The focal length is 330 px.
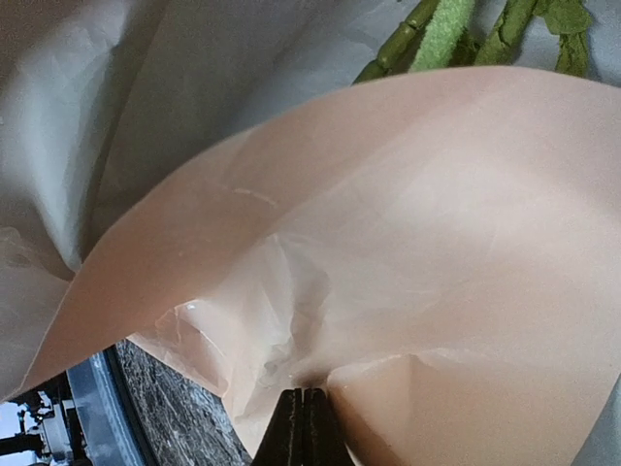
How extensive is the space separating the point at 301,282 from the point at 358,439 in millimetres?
48

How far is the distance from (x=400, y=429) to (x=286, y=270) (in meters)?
0.056

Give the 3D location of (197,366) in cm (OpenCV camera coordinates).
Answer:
(-4.3, 5.4, 12.4)

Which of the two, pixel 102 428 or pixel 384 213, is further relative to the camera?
pixel 102 428

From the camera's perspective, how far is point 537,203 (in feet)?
0.198

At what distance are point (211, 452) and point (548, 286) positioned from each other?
6.58 inches

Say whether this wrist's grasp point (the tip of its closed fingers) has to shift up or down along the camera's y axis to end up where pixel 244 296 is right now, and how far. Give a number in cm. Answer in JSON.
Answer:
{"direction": "up", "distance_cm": 3.1}

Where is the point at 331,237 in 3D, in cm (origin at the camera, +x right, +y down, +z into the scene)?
(0.8, 0.1, 9.1)

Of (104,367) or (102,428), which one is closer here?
(104,367)

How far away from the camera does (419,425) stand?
2.79 inches

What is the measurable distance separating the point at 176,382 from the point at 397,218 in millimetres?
155

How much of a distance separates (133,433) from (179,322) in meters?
0.208

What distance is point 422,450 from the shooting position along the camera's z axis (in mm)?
69

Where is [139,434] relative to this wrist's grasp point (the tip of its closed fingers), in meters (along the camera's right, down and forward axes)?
(-0.140, 0.121, 0.133)

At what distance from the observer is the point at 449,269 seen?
72mm

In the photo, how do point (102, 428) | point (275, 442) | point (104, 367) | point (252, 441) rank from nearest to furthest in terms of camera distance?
point (275, 442), point (252, 441), point (104, 367), point (102, 428)

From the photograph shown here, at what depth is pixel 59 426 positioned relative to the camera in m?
0.665

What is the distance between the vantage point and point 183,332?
0.416 ft

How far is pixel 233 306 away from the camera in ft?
0.373

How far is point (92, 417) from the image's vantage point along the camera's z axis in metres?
0.382

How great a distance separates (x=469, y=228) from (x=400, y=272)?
2.0 cm

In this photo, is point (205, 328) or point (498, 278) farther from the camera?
point (205, 328)

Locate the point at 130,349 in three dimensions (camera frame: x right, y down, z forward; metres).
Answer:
(-0.133, 0.090, 0.224)

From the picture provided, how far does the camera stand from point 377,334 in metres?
0.081

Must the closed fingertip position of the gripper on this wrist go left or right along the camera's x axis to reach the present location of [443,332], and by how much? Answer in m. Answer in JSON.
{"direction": "right", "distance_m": 0.033}

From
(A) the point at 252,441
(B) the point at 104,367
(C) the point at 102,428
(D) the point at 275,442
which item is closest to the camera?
(D) the point at 275,442

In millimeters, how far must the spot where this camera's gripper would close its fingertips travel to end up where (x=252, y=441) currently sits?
36
